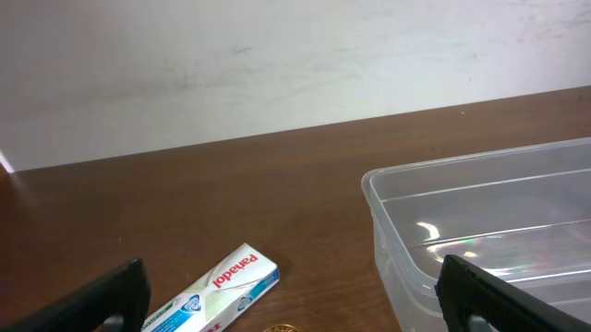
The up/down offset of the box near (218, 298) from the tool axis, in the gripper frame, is 14 centimetres down.
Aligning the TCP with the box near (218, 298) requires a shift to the left.
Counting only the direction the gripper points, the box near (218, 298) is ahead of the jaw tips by 11 centimetres.
